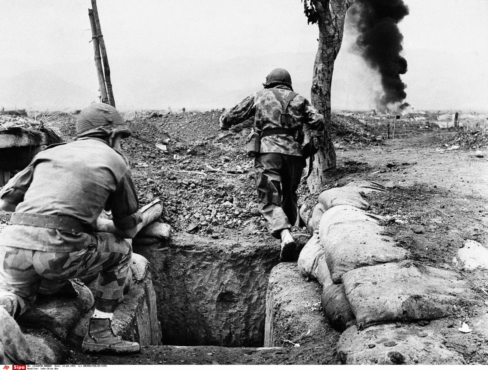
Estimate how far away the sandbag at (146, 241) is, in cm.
436.7
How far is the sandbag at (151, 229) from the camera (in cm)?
437.1
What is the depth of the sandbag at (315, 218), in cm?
416.8
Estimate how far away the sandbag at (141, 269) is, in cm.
362.1
